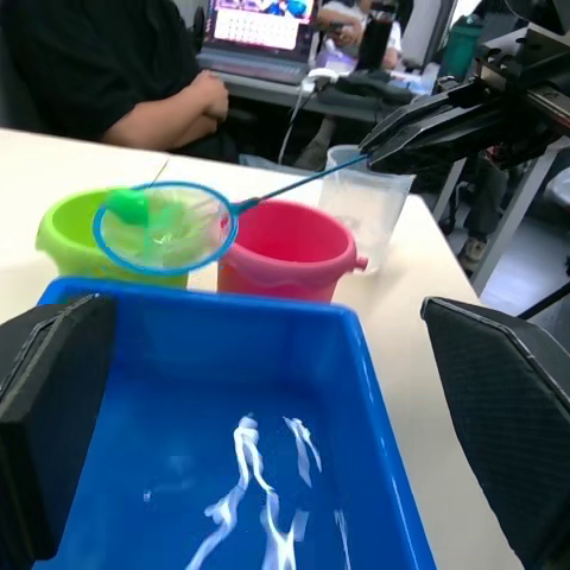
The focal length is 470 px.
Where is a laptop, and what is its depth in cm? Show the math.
Location: (255, 38)
Opposite edges: (205, 26), (310, 43)
Span in the image = sqrt((310 - 205)^2 + (43 - 26)^2) = 106 px
Actual span: about 25.0 cm
Distance = focal length * actual span / span in the image = 470 * 25.0 / 106 = 110.8 cm
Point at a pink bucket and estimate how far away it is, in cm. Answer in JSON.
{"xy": [285, 266], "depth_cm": 29.6}
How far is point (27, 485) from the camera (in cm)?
6.1
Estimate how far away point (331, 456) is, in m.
0.268
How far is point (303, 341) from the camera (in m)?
0.296
